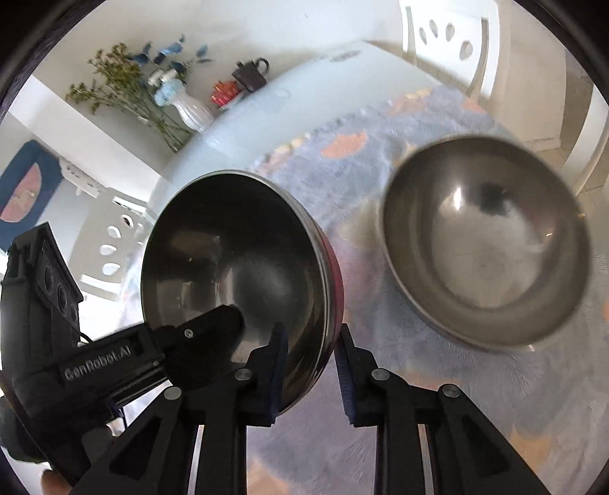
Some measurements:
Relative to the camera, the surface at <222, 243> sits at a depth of 6 in.
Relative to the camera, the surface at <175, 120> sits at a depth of 23 in.
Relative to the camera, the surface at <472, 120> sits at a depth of 7 in.
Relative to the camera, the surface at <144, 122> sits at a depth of 21 in.
